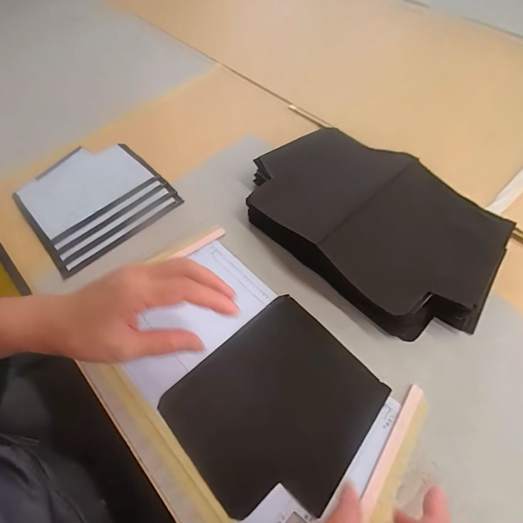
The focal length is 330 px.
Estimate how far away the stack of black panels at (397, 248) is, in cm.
37.6
